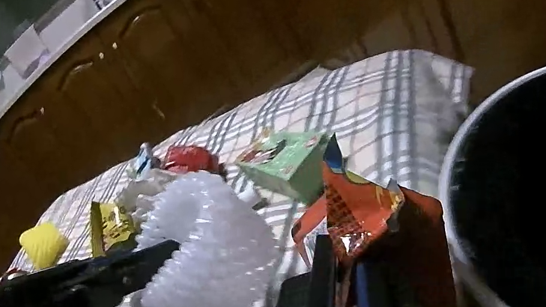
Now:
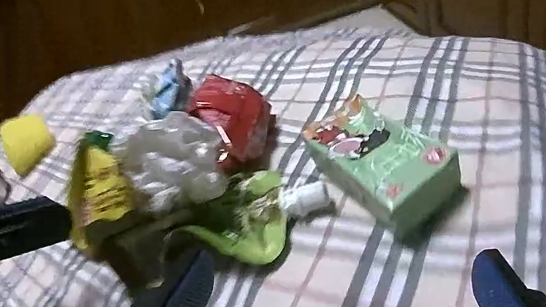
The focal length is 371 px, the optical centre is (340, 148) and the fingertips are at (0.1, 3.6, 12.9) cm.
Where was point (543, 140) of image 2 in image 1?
[396, 109]
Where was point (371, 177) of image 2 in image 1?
[275, 168]
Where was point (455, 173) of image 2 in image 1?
[328, 149]
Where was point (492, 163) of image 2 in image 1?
[360, 136]
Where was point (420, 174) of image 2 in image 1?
[302, 155]
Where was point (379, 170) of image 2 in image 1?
[281, 163]
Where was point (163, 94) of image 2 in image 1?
[142, 170]
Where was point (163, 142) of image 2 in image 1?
[146, 188]
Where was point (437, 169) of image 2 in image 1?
[312, 148]
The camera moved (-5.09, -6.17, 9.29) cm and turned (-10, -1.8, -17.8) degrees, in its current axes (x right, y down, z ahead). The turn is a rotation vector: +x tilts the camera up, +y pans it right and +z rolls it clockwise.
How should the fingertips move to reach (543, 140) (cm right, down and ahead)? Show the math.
Match in image 1: (396, 109)
Lens distortion: too large to triangulate
Depth by eye ≈ 19.6 cm
Right of the camera ≈ 12.1 cm
Down from the camera ≈ -0.5 cm
Offset = (right, down, depth) − fingertips = (12.1, -0.5, 19.6) − (0.1, 3.6, 12.9) = (12.0, -4.1, 6.7) cm
Between the fingers? no
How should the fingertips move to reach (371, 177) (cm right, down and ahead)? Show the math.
Match in image 1: (275, 168)
Lens distortion: small
With the camera's turn undone = (275, 168) rotated by (10, 1.8, 17.8) degrees = (293, 85)
Shift in y = 85 − 177 = -92 px
Pixels from centre = 85 − 148 = -63 px
Depth = (focal length × move down − pixels from centre × move ahead) / shift = (371 × (-6.17) − (-63) × 9.29) / (-92) = (-2289.07 − (-585.27)) / (-92) = -1703.8 / (-92) = 18.5 cm
Right of the camera = (x − centre x) × depth / focal length = (371 − 340) × 18.5 / 371 = 1.5 cm
Down from the camera = (y − centre y) × depth / focal length = (177 − 148) × 18.5 / 371 = 1.4 cm
Offset = (right, down, depth) − fingertips = (1.5, 1.4, 18.5) − (0.1, 3.6, 12.9) = (1.4, -2.2, 5.6) cm
Between the fingers? no
